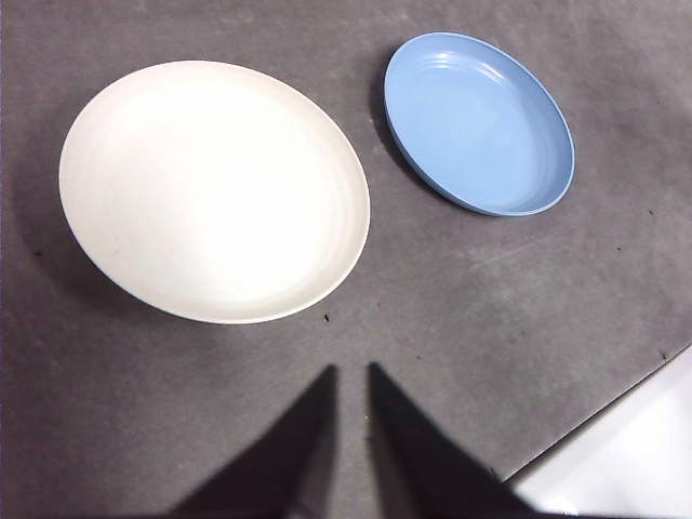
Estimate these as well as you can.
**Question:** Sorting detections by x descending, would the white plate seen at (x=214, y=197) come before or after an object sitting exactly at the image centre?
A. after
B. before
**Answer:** A

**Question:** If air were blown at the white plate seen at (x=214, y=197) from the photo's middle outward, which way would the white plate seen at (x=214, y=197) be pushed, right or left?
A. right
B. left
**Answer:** B

